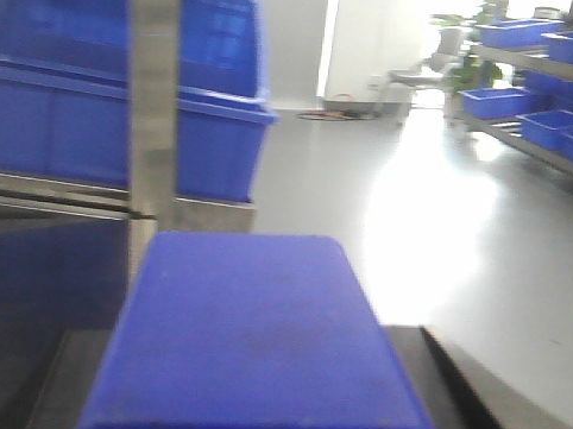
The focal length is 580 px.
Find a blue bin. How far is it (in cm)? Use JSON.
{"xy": [251, 390], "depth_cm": 7.5}
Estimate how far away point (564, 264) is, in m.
2.447
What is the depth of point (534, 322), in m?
2.022
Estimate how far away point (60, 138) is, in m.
0.869
